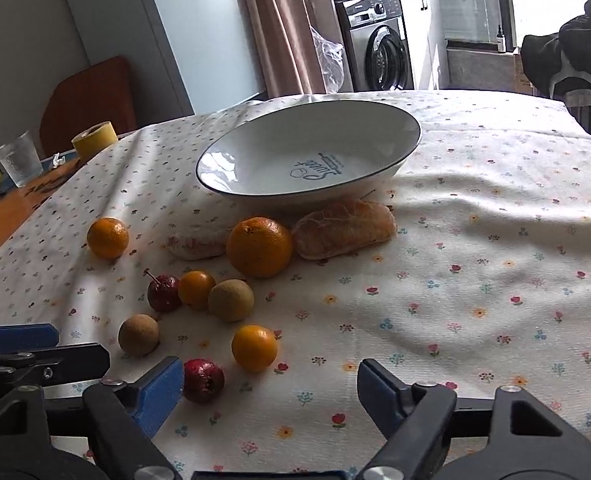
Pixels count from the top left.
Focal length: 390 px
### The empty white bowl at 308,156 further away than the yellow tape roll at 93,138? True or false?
False.

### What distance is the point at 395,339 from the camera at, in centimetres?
20.1 centimetres from the camera.

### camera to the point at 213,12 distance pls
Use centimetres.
106.4 centimetres or so.

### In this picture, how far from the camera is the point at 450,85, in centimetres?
258.2 centimetres.

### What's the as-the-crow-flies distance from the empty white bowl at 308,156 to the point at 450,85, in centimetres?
It comes to 269.5 centimetres.

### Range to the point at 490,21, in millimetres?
About 2195 millimetres from the camera.

